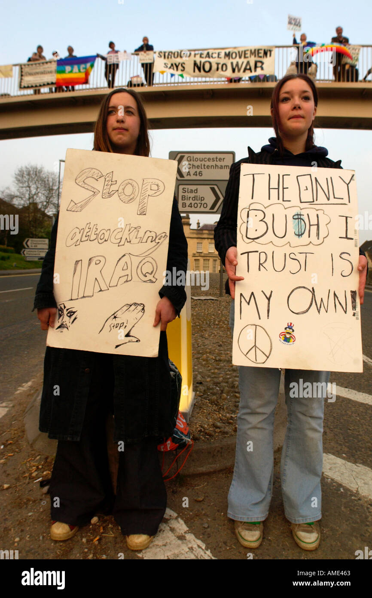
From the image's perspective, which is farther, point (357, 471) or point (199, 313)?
point (199, 313)

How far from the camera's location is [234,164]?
2.00m

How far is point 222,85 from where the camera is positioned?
15.5m

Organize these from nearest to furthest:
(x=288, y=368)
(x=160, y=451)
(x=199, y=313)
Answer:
(x=288, y=368)
(x=160, y=451)
(x=199, y=313)

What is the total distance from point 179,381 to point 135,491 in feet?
1.96

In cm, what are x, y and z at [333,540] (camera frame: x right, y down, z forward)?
(72, 117, 188)

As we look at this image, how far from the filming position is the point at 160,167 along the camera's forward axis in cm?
194

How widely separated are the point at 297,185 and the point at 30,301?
11.0 m

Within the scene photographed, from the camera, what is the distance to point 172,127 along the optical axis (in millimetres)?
17969

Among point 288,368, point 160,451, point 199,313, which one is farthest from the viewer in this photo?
point 199,313

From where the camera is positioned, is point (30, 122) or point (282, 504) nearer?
point (282, 504)

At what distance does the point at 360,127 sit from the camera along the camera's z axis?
53.8 ft

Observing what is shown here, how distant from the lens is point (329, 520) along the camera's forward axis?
2049 mm

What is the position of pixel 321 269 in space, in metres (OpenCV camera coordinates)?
(0.63, -0.14, 1.81)

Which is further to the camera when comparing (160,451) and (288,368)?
(160,451)

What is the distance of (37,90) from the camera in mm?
17625

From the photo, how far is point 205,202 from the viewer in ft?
25.9

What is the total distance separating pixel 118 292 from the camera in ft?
6.20

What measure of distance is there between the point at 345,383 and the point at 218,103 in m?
15.0

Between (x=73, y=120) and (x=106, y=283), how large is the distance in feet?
61.3

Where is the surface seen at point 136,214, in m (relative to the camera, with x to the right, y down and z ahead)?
(-0.24, -0.42, 1.91)

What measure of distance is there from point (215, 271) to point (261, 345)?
3049 inches

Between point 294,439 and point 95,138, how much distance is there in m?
1.85
